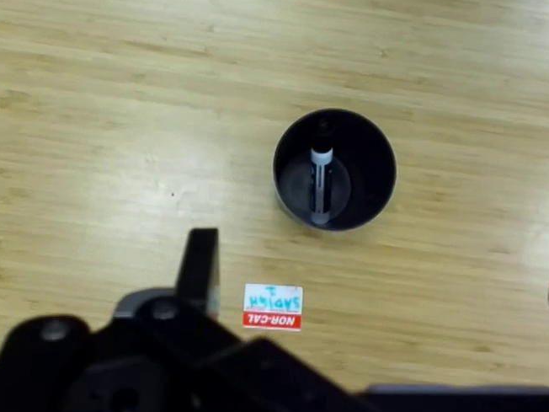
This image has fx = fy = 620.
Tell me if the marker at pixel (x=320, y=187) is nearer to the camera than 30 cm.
No
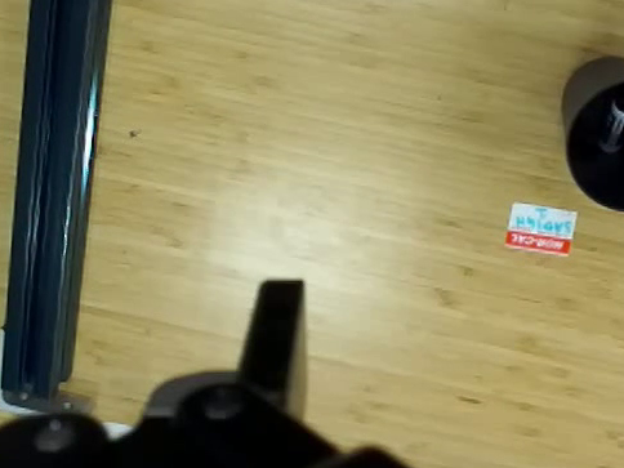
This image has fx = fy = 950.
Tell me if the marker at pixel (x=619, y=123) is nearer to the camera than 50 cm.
No
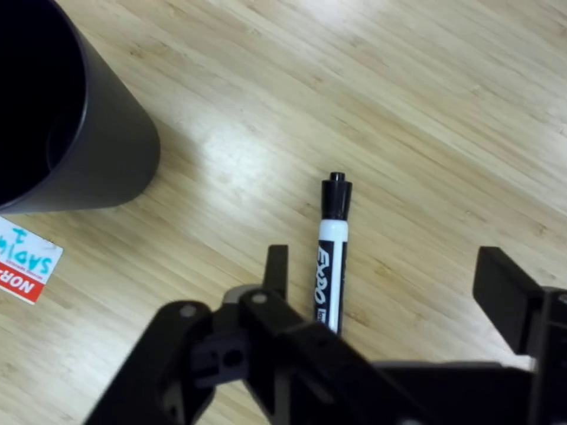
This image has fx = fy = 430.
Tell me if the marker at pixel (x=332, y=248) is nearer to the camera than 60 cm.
Yes
